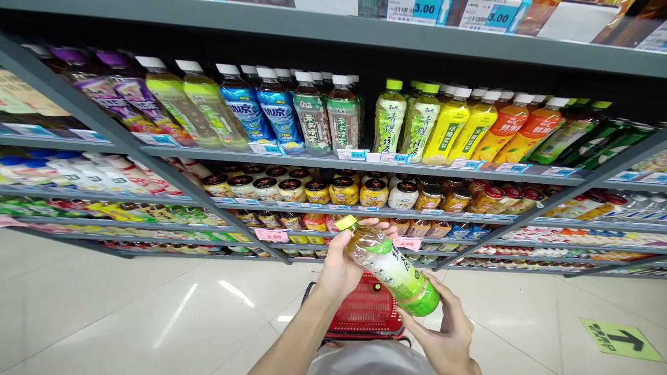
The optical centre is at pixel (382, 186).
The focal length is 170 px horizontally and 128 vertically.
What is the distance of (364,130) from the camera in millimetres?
503

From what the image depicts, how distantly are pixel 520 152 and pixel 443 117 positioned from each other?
0.238m

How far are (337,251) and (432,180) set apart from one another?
1.693 feet

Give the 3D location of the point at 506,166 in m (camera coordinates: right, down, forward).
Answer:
(0.326, -0.069, 0.435)

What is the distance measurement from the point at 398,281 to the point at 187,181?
2.427 ft

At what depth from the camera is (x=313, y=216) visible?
29.22 inches

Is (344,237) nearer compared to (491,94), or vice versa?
(344,237)

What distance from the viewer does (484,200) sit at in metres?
0.599

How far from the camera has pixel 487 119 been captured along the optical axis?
1.134 feet

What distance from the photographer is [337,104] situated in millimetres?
322

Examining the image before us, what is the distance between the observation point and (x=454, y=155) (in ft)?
1.390

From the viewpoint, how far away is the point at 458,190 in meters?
0.593

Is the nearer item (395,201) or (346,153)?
(346,153)

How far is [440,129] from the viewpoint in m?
0.365

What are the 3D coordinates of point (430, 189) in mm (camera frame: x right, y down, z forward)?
(164, 18, 565)

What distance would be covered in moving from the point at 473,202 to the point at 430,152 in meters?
0.373

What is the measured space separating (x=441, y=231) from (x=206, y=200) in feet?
3.148

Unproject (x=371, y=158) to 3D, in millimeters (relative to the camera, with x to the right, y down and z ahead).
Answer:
(-27, -92, 418)

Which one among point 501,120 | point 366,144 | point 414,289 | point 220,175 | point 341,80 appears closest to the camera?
point 414,289

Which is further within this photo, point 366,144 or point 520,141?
point 366,144

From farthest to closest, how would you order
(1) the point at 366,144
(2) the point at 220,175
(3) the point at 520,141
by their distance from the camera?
1. (2) the point at 220,175
2. (1) the point at 366,144
3. (3) the point at 520,141

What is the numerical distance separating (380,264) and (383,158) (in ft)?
0.983

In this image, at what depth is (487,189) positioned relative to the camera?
1.884ft
